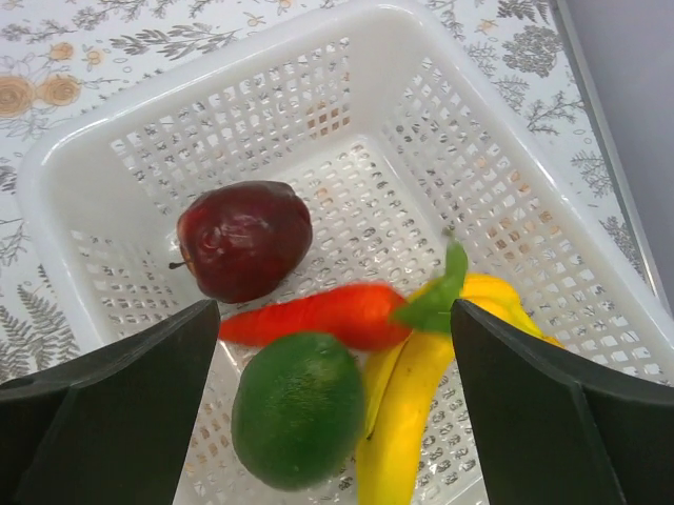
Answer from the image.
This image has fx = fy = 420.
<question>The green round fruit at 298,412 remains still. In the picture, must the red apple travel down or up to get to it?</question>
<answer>down</answer>
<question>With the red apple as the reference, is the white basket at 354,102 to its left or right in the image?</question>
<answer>right</answer>
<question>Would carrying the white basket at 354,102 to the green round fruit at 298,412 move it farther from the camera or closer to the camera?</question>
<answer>closer</answer>
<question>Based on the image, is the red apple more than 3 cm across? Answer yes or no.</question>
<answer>yes</answer>
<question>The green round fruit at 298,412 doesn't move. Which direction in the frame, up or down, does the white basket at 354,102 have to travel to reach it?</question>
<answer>down</answer>
